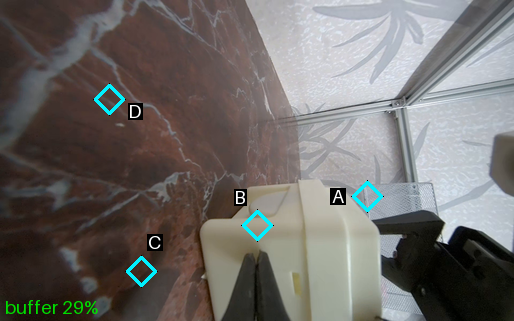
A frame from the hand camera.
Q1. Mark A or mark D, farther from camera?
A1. mark A

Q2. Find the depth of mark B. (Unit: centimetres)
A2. 10.2cm

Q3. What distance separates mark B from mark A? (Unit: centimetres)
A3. 60.8cm

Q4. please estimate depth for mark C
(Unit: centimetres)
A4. 7.7cm

